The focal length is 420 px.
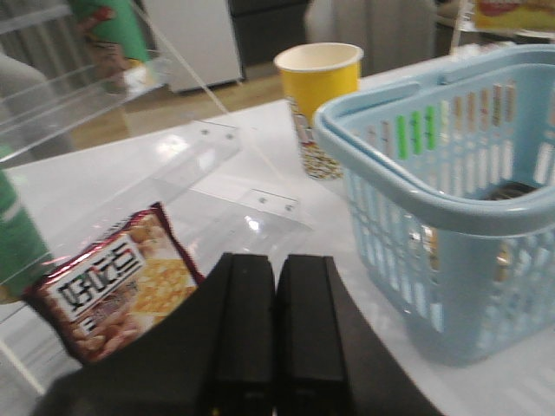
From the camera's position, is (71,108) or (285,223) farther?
(285,223)

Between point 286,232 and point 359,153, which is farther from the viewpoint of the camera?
point 286,232

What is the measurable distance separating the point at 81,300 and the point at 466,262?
30.5 cm

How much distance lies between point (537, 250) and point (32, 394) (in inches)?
17.84

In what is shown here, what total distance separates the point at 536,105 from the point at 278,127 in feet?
1.507

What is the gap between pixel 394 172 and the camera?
30.3 centimetres

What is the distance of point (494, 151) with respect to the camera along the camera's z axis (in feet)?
1.719

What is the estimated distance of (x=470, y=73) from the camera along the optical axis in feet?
1.530

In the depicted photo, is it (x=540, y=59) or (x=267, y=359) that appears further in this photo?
(x=540, y=59)

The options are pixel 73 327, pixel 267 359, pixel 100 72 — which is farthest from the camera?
pixel 100 72

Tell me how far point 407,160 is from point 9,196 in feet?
1.265

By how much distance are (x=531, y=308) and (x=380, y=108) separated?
22.6 centimetres

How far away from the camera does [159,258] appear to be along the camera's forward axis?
41.6 cm

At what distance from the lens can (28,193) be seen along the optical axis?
754 mm

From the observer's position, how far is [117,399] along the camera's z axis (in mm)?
61

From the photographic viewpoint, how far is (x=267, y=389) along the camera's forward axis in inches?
2.80

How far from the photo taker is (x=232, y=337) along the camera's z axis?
8.2cm

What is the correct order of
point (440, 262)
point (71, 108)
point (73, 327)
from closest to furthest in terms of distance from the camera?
point (440, 262) → point (73, 327) → point (71, 108)

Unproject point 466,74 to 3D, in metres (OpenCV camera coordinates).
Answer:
(0.204, -0.124, 0.465)

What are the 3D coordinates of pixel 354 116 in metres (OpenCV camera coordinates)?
(0.077, -0.073, 0.432)

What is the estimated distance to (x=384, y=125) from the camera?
1.468 feet

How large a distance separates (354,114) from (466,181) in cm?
18.8

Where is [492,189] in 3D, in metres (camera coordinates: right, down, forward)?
(0.269, 0.001, 0.538)
